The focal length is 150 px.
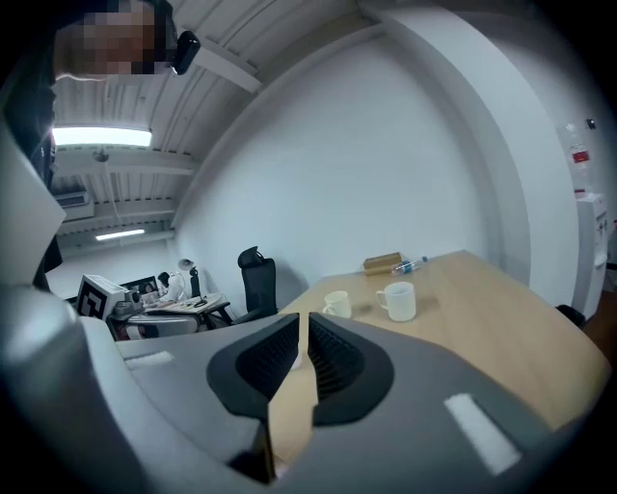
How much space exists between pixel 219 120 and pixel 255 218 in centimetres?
142.7

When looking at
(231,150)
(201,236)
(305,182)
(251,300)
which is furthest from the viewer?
(201,236)

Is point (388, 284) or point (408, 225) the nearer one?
point (388, 284)

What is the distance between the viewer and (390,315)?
383 mm

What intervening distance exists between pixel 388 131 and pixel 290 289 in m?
1.464

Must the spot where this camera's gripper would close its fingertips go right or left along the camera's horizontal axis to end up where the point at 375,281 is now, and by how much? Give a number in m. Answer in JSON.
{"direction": "right", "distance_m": 0.374}

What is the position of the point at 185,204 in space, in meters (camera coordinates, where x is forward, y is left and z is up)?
(2.677, 2.753, 0.863)

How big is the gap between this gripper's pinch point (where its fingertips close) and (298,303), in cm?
71.5

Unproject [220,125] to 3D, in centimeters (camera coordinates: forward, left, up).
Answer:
(140.3, 111.4, 149.1)

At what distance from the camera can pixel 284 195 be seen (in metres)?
1.191

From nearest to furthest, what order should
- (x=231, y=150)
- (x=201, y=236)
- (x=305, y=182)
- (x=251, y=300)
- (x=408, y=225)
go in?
(x=408, y=225), (x=305, y=182), (x=251, y=300), (x=231, y=150), (x=201, y=236)

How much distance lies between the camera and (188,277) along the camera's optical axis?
103.16 inches

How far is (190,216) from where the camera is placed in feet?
8.477

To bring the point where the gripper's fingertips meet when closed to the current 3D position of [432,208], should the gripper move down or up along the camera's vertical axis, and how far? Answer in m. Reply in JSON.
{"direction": "up", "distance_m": 0.242}

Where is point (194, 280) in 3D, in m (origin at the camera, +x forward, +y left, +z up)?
(2.455, 2.277, -0.768)

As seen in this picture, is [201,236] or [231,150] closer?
[231,150]

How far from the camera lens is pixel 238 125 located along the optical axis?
1.299 meters

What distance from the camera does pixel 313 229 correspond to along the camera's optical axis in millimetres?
1105

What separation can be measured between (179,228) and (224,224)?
2831 millimetres

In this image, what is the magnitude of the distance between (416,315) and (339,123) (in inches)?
45.87

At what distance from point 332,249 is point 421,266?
1.940 ft

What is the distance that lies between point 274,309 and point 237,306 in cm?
138.6

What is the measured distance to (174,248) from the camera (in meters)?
3.743

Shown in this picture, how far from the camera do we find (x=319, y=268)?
3.735 ft

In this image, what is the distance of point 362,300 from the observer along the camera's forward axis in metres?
0.578

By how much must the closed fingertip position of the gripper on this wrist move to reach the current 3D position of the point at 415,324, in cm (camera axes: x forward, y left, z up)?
(21.1, -30.9, -17.6)
